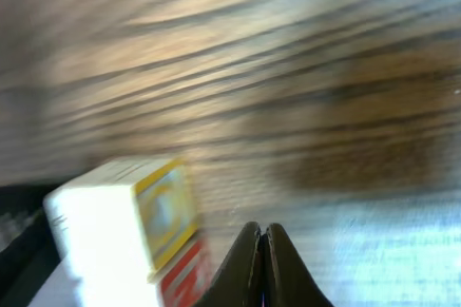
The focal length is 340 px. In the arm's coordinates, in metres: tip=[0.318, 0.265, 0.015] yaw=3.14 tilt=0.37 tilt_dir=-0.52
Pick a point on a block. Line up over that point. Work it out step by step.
Block: at (120, 211)
Going straight down, the gripper lands at: (281, 207)
Gap right in the picture ≈ -0.041 m
Gap up in the picture ≈ 0.006 m
Picture right, in the arm's axes = (cos(yaw), sin(yaw)) = (cos(3.14), sin(3.14)) = (-1.000, 0.002)
Picture up, in the arm's axes = (-sin(yaw), cos(yaw)) = (-0.002, -1.000)
Move = gap right × picture right + gap up × picture up = -0.041 × (-1.000, 0.002) + 0.006 × (-0.002, -1.000) = (0.041, -0.006) m
Goal = tip + move = (0.318, 0.265) + (0.041, -0.006) = (0.359, 0.259) m
Length of the move = √(0.041² + (-0.006)²) = 0.041 m
Lined up before the move (within 0.02 m)? 0.041 ≥ 0.02, so no
